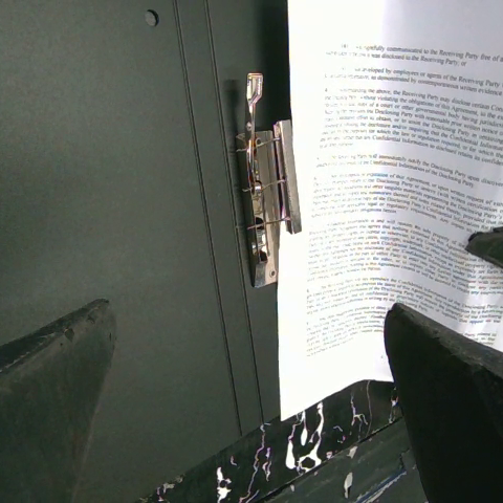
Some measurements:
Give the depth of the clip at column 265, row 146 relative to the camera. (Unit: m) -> 0.27
